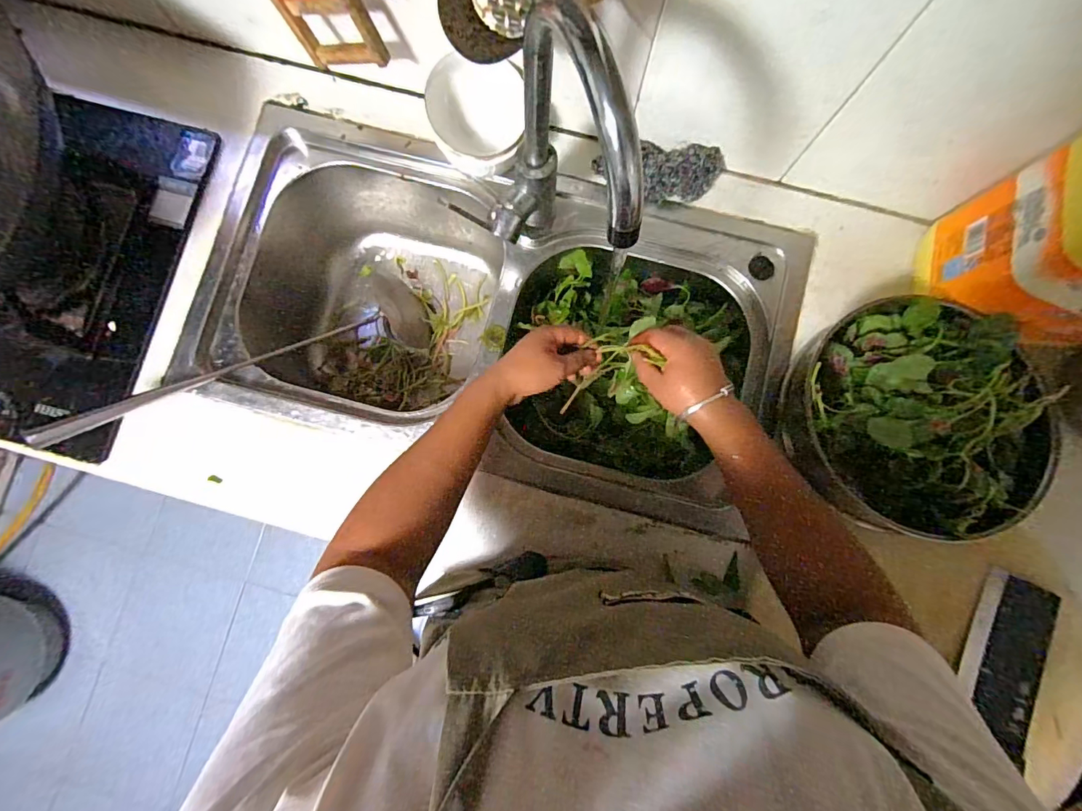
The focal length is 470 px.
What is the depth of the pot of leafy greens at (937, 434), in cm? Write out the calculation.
Opposite edges: (780, 421), (1058, 423)
True span ≈ 29.7 cm
Apparent span = sqrt((1058 - 780)^2 + (423 - 421)^2) = 278 px
Distance = focal length * true span / apparent span = 470 * 29.7 / 278 = 50.2 cm
